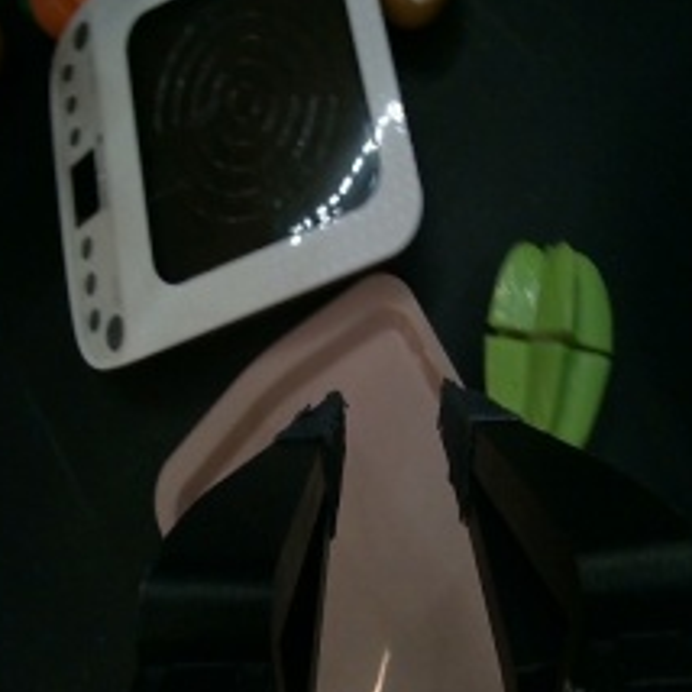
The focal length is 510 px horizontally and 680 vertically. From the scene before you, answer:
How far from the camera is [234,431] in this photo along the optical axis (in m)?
0.241

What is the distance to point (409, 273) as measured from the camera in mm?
245

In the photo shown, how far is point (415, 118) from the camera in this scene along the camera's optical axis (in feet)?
0.847

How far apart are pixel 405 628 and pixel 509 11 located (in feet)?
0.763

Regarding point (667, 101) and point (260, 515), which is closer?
point (260, 515)

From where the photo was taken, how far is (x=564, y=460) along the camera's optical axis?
0.309 ft

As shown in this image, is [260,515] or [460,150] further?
[460,150]

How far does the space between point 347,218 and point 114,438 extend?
15.0cm

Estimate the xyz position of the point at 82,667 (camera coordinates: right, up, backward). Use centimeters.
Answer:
(-12.8, -11.7, -24.9)

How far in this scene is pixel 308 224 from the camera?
220mm

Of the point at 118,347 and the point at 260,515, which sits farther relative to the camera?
the point at 118,347

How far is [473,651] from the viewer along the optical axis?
211mm

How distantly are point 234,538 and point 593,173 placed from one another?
220 millimetres

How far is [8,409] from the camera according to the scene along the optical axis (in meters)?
0.283

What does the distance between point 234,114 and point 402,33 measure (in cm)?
9.8

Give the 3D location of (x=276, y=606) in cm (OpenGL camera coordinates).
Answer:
(-1.0, -2.8, -7.3)

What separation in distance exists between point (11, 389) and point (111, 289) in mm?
97

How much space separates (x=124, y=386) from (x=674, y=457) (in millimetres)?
262

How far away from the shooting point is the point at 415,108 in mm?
259

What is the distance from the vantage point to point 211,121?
0.238m

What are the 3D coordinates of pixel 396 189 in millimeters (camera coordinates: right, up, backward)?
(21, 50, -214)
